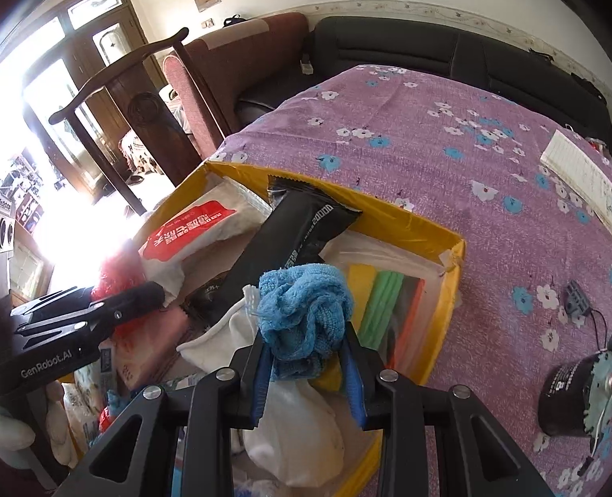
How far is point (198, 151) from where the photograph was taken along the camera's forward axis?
1291mm

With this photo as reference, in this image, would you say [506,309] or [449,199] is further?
[449,199]

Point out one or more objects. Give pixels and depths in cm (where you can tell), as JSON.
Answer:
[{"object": "yellow box", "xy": [444, 308], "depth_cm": 11.0}, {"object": "black packet", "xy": [291, 244], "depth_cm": 14.7}, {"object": "purple flowered tablecloth", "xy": [448, 139], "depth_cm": 24.6}, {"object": "white bag", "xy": [291, 428], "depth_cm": 9.4}, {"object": "notepad", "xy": [580, 179]}, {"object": "balled blue cloth", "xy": [303, 312], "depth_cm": 9.8}]

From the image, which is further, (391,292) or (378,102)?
(378,102)

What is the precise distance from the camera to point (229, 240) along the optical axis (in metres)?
0.17

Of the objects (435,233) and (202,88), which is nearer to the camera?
(435,233)

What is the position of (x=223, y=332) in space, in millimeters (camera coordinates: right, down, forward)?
(-46, 46, 126)

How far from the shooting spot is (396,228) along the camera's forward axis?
153mm

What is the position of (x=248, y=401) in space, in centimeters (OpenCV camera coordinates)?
(-1.8, 4.8, 6.5)

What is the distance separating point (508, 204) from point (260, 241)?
0.23 meters

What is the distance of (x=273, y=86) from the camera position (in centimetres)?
108.5

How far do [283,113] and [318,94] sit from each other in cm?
7.9

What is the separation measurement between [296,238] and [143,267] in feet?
0.36

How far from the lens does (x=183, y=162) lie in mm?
640

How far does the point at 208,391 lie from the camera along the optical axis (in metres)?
0.06

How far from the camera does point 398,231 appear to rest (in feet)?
0.51

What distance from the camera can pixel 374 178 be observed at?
21.1 cm

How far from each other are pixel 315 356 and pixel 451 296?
0.07 meters
